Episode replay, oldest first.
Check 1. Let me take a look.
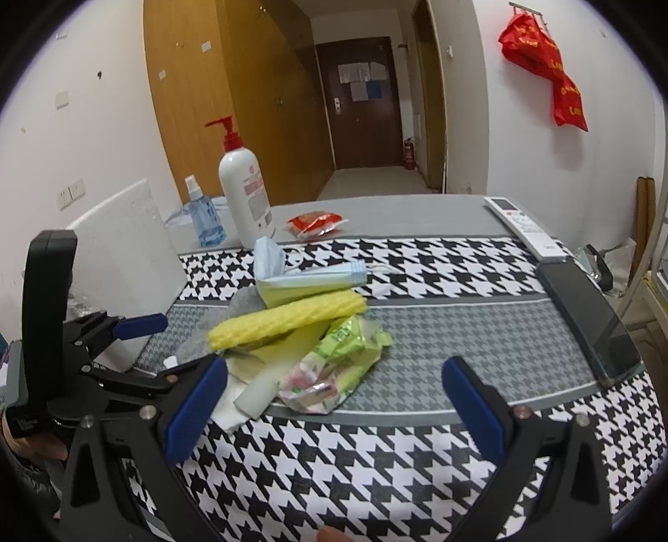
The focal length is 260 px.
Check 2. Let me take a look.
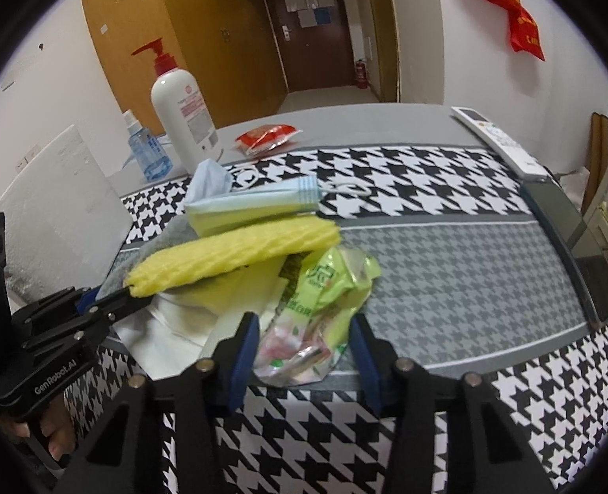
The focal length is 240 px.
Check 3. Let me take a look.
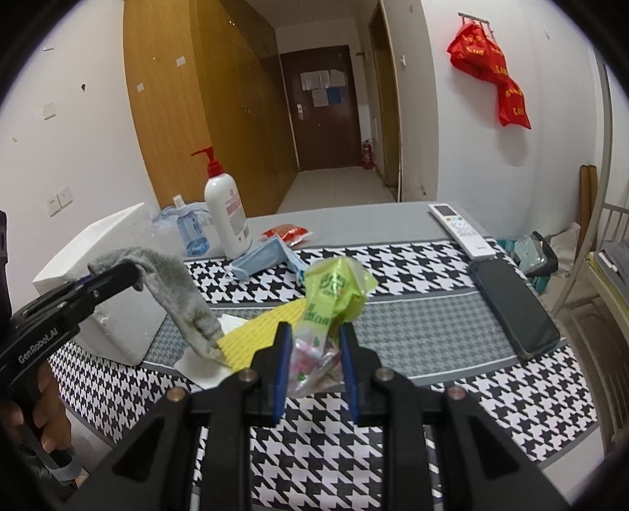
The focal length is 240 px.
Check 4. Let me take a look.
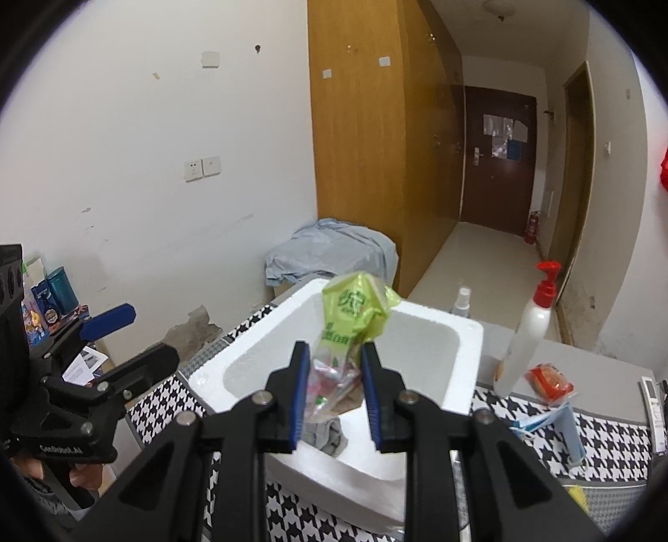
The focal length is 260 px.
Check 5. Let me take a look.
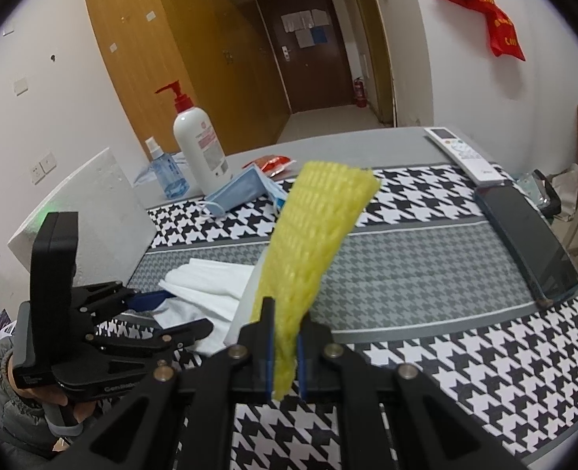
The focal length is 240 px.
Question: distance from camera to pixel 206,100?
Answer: 129.5 cm.

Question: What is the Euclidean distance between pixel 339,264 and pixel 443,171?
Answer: 21.7 cm.

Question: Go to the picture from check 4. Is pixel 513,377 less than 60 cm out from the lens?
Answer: Yes.

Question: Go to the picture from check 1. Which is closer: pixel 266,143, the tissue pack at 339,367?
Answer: The tissue pack at 339,367.

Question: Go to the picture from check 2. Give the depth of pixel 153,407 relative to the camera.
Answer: 5.6 cm.

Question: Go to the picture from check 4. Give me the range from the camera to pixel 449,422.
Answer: 6.7 cm.

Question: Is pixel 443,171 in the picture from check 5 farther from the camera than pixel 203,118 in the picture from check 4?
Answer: No.

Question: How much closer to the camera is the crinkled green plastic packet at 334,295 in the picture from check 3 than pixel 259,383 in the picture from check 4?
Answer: 9.6 cm.

